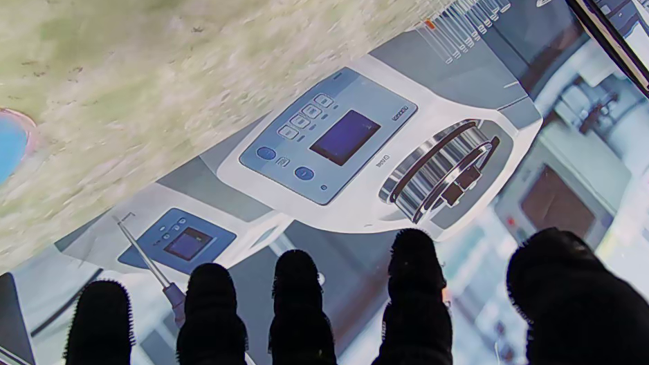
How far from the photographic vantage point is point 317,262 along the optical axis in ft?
1.902

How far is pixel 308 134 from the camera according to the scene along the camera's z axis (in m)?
0.661

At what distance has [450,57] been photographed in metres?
0.894

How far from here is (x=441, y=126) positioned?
792 millimetres

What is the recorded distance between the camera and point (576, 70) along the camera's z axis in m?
1.074

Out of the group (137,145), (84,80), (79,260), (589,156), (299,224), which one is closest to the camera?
(84,80)

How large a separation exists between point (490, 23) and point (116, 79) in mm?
1003

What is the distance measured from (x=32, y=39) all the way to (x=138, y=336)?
42.3 cm

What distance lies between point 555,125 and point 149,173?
0.930 meters

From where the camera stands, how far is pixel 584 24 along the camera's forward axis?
1.149 metres

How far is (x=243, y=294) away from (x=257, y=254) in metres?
0.062

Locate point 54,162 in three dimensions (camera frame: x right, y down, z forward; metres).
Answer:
(-0.207, -0.016, 0.277)

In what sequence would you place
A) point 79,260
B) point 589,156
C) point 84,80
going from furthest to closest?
point 589,156 → point 79,260 → point 84,80

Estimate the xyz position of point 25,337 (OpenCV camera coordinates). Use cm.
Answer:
(-37.1, 19.2, 43.5)

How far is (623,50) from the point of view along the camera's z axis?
4.105ft

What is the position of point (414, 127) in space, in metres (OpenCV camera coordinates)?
(0.174, -0.107, 0.760)

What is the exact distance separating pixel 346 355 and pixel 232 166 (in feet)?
1.095

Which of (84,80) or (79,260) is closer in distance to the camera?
(84,80)

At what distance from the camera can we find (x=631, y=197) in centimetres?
96.6

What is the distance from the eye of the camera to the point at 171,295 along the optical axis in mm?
495

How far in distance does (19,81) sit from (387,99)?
649mm

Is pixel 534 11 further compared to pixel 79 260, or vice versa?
pixel 534 11

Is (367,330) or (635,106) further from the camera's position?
(635,106)
